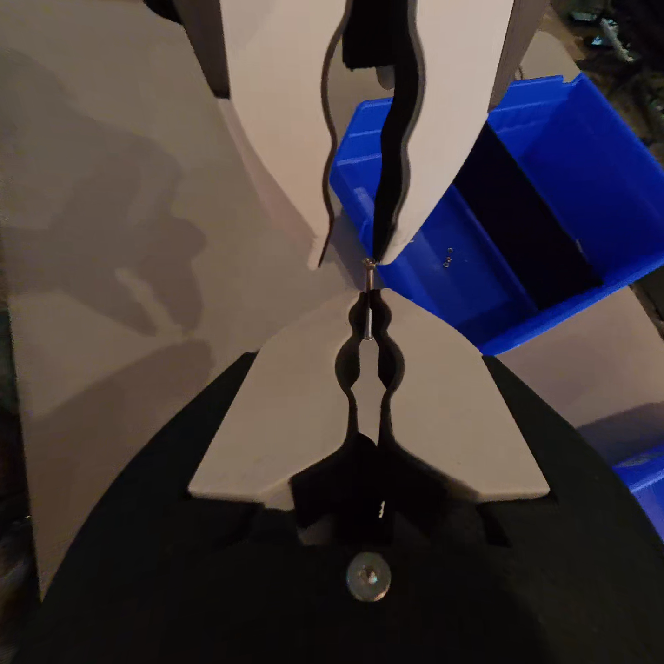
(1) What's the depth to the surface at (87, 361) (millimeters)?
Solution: 277 millimeters
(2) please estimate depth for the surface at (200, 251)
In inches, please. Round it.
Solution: 13 inches
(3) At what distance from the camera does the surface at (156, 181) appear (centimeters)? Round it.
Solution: 34 centimeters
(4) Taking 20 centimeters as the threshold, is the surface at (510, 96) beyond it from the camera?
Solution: yes
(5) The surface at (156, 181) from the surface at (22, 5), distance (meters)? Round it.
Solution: 0.23 meters
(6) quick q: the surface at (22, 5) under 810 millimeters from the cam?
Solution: yes
